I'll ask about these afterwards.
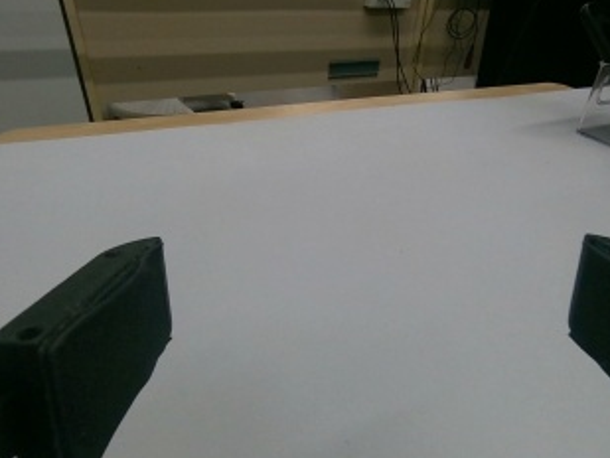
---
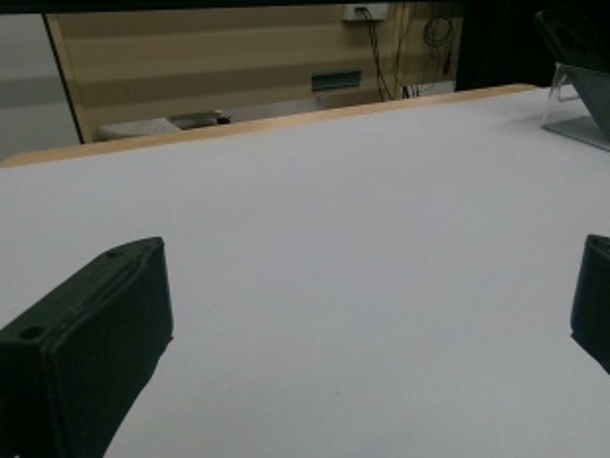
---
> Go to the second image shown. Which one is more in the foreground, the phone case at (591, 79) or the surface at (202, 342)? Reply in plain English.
The surface at (202, 342) is in front.
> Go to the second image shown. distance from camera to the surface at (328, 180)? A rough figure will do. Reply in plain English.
Looks like 37 cm.
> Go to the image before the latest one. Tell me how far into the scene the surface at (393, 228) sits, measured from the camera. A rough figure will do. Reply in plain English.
Looks like 28 cm.
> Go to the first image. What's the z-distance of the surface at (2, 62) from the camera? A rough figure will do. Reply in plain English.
Approximately 116 cm.
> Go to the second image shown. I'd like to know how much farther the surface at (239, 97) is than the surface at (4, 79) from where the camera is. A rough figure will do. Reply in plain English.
Estimated 33 cm.
